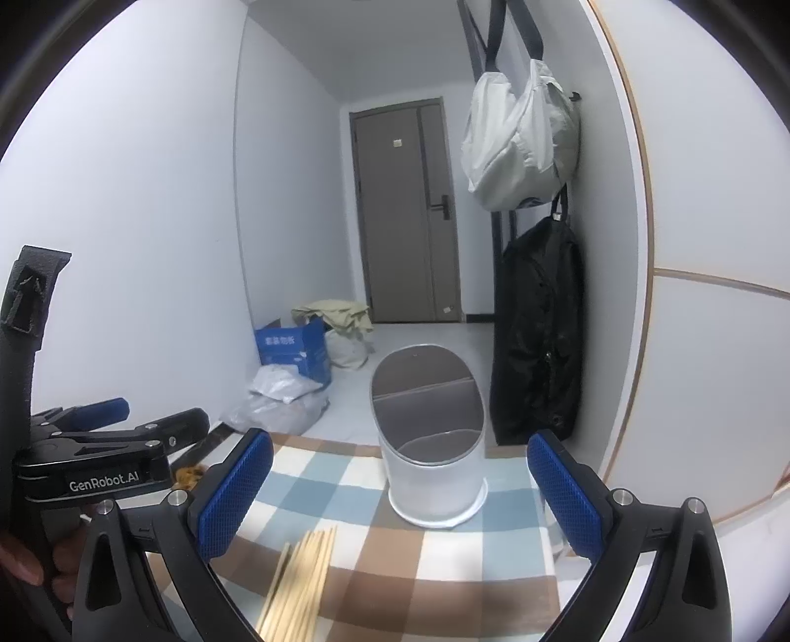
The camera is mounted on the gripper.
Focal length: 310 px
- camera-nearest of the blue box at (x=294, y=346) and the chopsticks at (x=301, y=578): chopsticks
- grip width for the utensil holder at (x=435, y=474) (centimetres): 10.0
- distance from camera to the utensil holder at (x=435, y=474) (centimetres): 25.9
